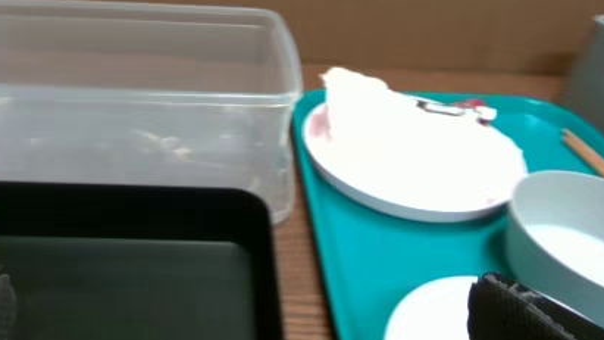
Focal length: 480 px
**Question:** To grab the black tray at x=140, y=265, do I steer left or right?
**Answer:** Left

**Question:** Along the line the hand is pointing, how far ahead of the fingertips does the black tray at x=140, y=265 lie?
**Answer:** 167 mm

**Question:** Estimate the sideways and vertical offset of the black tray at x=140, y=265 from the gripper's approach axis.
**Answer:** Left 66 mm, down 148 mm

